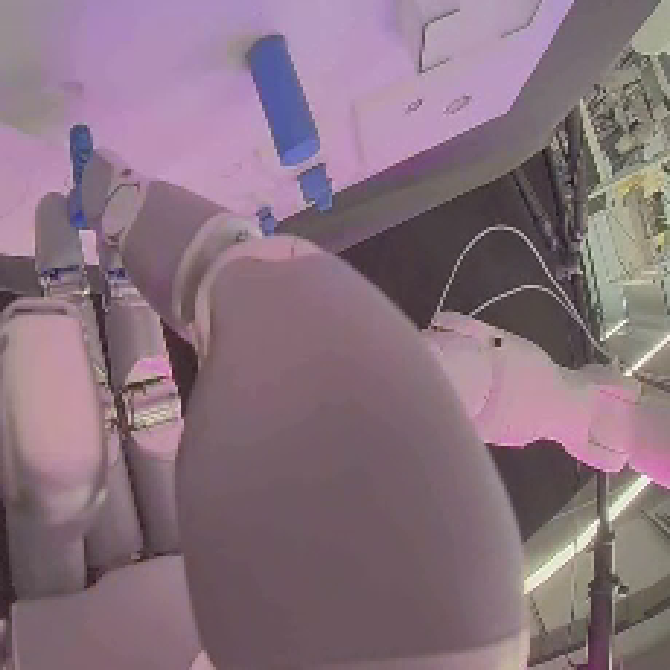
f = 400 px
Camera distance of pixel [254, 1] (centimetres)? 12.5 centimetres
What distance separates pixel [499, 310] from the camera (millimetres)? 812 millimetres
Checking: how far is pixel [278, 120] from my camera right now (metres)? 0.133 metres
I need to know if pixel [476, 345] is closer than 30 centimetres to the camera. No
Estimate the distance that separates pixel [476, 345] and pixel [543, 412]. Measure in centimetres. 13.4 centimetres
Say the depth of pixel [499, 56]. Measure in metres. 0.254 metres
